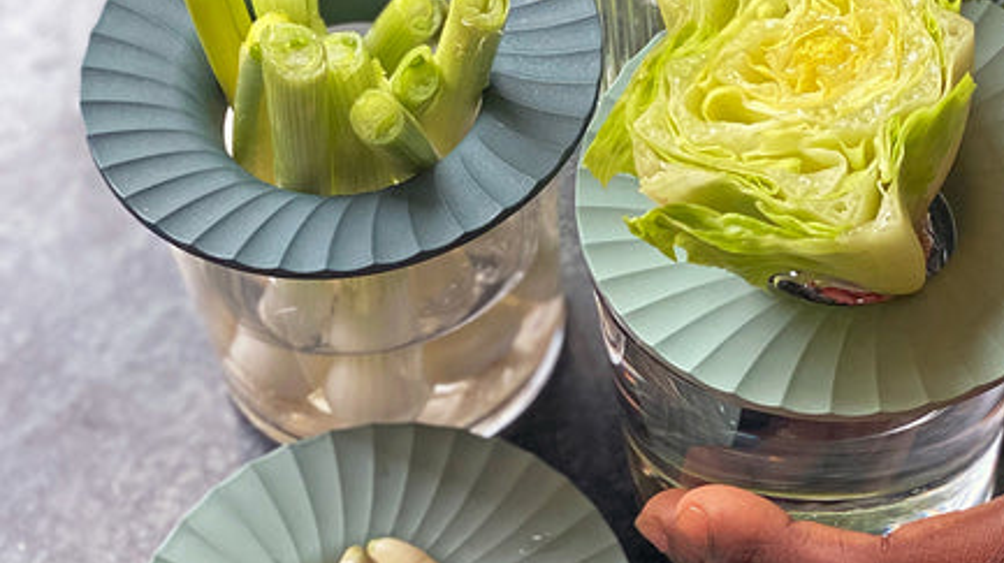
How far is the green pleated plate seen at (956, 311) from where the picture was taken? 568 mm
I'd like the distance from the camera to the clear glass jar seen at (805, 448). 600 mm
